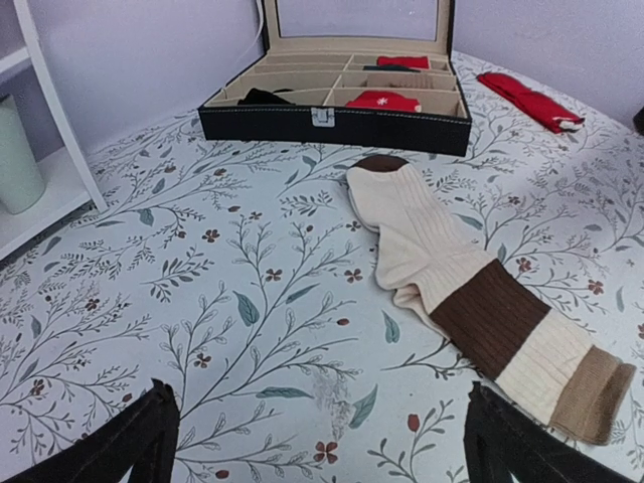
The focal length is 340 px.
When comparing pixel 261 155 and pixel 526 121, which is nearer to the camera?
pixel 261 155

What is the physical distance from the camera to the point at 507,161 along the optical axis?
0.360 m

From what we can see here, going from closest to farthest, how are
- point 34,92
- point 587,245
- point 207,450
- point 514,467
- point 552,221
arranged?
1. point 514,467
2. point 207,450
3. point 587,245
4. point 552,221
5. point 34,92

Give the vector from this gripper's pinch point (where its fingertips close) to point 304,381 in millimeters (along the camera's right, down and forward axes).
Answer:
(-9, 39, 109)

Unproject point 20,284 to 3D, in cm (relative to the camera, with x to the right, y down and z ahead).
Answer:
(-32.4, 5.1, 27.3)

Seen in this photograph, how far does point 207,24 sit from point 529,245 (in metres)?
0.575

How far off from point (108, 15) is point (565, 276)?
2.193 ft

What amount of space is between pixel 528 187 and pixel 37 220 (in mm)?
543

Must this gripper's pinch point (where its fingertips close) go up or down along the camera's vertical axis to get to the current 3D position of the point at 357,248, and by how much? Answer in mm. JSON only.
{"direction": "up", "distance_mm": 43}

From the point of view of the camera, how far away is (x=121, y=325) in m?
0.237

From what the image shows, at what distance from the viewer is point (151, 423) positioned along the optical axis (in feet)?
0.251

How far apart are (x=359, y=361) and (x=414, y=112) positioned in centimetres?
27.0

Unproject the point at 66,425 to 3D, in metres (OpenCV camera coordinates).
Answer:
(-0.182, 0.136, 0.175)

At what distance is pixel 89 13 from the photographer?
36.3cm

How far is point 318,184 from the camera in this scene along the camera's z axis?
346 mm

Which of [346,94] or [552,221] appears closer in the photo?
[552,221]

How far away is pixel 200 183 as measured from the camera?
365mm

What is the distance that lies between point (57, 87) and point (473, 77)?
0.737 metres

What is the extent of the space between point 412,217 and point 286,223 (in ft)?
0.366

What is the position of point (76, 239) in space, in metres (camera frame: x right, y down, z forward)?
(-0.268, 0.003, 0.315)

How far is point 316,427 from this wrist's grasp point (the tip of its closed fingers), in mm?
106

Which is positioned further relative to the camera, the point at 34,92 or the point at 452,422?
the point at 34,92

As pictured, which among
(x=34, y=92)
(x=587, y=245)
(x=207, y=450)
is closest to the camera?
(x=207, y=450)

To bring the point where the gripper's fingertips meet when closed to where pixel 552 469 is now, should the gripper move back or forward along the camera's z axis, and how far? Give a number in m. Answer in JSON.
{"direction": "back", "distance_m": 0.046}

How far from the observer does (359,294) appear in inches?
9.77

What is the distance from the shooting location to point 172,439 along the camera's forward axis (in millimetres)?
87

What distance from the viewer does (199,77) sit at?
1.786 feet
